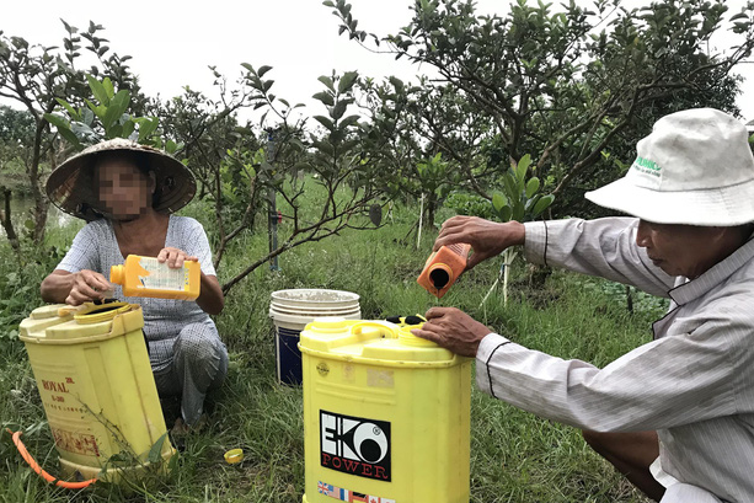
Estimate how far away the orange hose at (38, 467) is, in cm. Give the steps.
Edges: (9, 432), (92, 484)
Physical span ≈ 32.9 cm
Span in the image = √((92 - 9)² + (484 - 432)²) = 98 px
Focal length ≈ 610 px
Depth = focal length · physical span / span in the image = 610 · 32.9 / 98 = 204.8 cm
